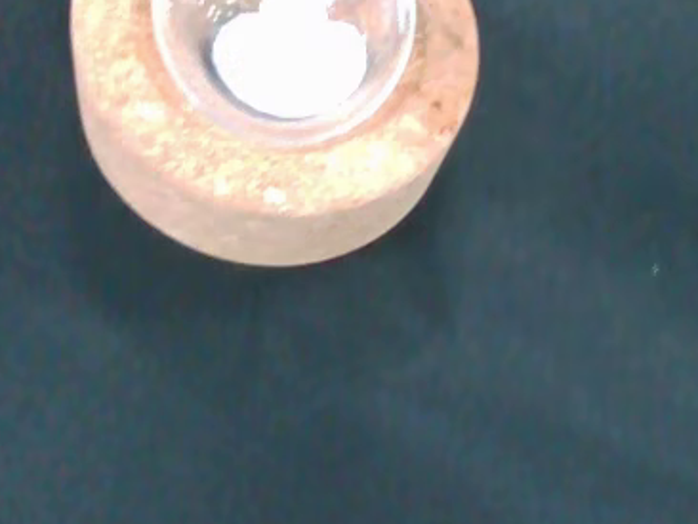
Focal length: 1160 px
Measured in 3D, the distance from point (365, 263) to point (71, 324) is 6cm.
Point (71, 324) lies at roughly 23cm from the camera.
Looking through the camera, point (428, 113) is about 23cm away.
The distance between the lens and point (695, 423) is 25cm.
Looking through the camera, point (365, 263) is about 25cm away.
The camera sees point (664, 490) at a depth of 24cm.
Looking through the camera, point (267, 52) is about 22cm away.
